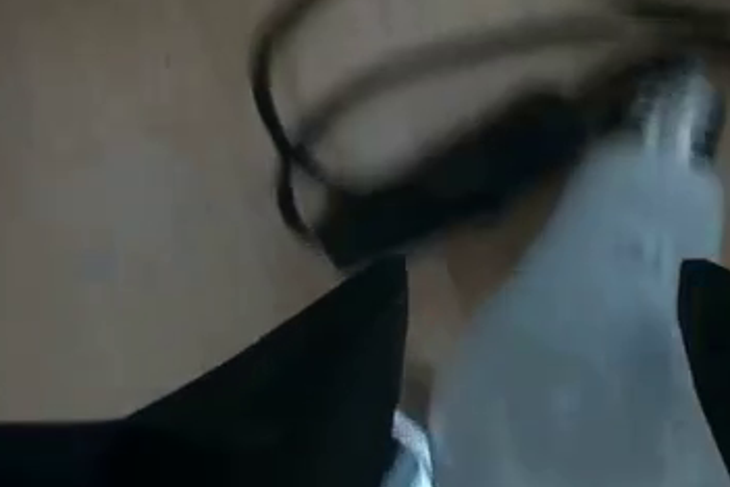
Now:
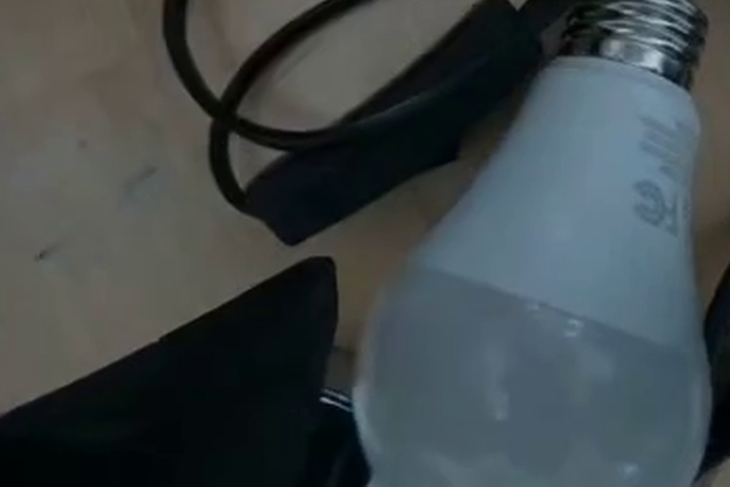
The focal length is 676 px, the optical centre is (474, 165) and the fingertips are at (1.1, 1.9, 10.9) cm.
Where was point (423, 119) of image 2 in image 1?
[469, 174]
